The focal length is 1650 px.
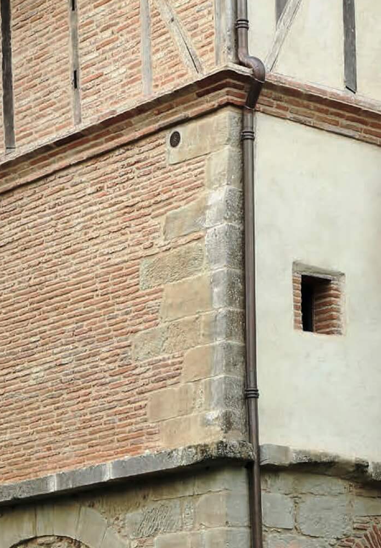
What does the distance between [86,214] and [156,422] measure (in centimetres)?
216

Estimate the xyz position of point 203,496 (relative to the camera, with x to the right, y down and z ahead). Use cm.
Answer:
(10, 172, 1269)

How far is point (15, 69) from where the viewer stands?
50.9 feet

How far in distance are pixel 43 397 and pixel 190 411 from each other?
6.96 feet

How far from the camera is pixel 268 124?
1337 cm

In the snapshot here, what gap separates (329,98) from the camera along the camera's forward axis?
13.7 m

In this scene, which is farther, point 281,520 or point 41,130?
point 41,130

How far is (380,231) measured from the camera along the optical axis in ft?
46.1

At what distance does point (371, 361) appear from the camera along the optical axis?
13.7m

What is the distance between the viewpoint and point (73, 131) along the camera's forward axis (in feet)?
47.7

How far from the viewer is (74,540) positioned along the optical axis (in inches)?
555

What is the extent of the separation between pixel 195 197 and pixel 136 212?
79cm

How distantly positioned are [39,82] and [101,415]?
324 cm

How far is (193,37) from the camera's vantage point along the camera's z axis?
44.4 feet

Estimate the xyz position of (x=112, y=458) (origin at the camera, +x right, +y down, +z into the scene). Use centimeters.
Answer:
(-65, 154, 1376)

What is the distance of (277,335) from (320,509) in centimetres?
143

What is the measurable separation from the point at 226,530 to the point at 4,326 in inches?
148

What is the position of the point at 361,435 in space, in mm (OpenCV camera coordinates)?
(1401, 1320, 13466)

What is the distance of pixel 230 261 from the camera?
12920mm
